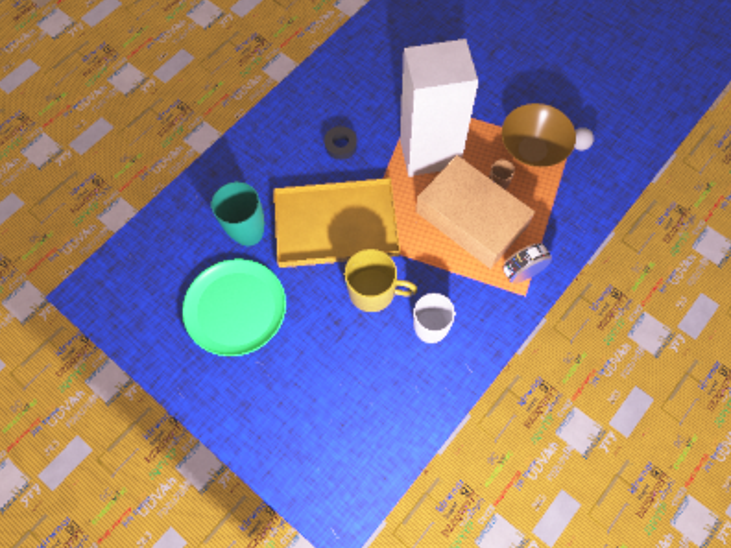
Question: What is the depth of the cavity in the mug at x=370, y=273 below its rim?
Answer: 0.080 meters

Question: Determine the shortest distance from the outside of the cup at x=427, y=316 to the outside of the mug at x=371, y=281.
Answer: 0.023 meters

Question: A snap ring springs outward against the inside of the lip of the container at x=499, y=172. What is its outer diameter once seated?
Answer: 0.041 meters

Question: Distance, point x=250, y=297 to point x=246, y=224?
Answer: 0.142 meters

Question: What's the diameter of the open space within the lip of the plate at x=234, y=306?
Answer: 0.178 meters

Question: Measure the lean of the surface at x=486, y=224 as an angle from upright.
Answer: 90 degrees

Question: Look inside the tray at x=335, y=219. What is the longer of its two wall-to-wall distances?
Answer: 0.220 meters

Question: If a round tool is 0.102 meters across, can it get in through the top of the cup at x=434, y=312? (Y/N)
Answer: N

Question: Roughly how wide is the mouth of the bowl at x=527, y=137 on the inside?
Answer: 0.140 meters

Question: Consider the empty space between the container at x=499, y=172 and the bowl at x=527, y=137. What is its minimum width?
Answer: 0.012 meters

